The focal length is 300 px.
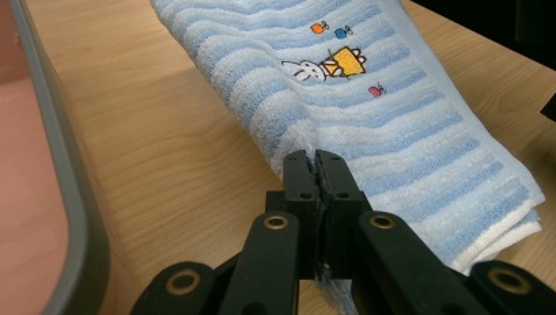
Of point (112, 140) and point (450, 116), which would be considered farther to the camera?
point (112, 140)

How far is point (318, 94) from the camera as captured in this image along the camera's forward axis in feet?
0.592

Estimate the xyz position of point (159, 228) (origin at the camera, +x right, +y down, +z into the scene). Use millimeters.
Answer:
(-69, 42, 173)

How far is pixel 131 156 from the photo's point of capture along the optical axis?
0.205 m

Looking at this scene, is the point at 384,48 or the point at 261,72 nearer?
the point at 261,72

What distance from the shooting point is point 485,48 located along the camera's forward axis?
1.083 ft

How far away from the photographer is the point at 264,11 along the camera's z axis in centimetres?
20.7

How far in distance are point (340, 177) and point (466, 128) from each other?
126 mm

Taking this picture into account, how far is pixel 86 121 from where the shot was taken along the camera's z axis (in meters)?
0.223

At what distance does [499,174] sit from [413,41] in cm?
9.8

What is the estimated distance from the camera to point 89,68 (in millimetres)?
264

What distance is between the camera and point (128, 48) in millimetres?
288

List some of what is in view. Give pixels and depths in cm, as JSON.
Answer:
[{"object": "towel", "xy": [373, 84], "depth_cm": 18.7}]

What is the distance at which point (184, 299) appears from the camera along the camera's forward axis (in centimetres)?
5.2

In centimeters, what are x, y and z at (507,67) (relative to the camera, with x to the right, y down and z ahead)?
(24.2, -9.5, 30.6)

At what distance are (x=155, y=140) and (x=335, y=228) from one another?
0.173 meters

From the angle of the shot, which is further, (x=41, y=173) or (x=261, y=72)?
(x=41, y=173)

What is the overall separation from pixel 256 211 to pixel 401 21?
160mm
